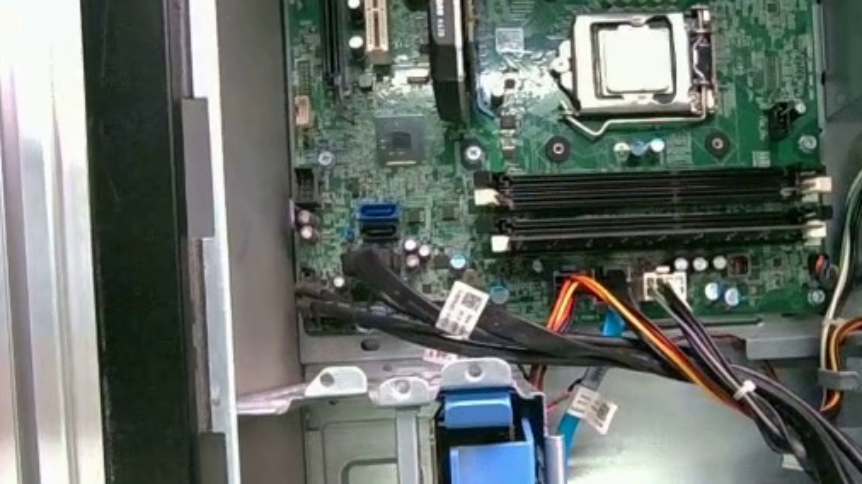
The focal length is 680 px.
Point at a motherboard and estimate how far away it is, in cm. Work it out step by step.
Position in the image: (534, 106)
Edge pixels: (293, 124), (818, 124)
Size in pixels = 818 - 293 = 525 px
Physical size ≈ 24.3 cm
Depth = focal length * physical size / size in pixels = 680 * 24.3 / 525 = 31.5 cm
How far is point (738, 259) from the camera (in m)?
0.307
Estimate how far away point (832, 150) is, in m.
0.327
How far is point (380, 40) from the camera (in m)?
0.292
